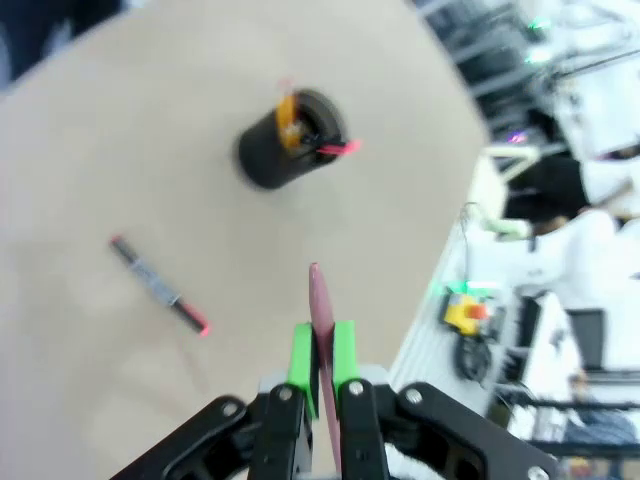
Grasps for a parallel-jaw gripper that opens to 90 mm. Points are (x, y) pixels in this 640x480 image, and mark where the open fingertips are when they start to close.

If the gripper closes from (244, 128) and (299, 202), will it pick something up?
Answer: No

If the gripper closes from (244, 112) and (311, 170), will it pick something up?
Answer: No

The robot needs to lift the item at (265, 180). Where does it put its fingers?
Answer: [[269, 101], [316, 175]]

